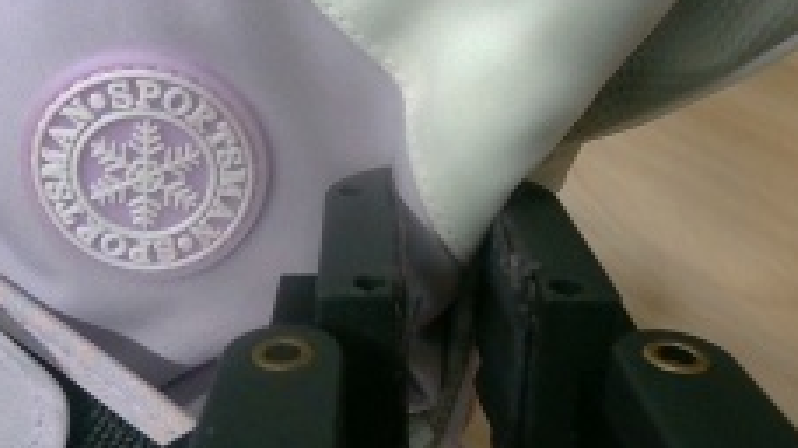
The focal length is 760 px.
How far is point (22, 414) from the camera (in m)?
0.091
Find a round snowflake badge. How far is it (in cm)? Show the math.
Position in the image: (145, 145)
Opposite edges: (33, 169), (260, 169)
Size in the image = 260 - 33 = 227 px
True size ≈ 2.6 cm
Distance from the camera = focal length · true size / size in the image = 760 · 2.6 / 227 = 8.7 cm
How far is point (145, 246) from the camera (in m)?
0.093
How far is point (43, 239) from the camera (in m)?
0.092
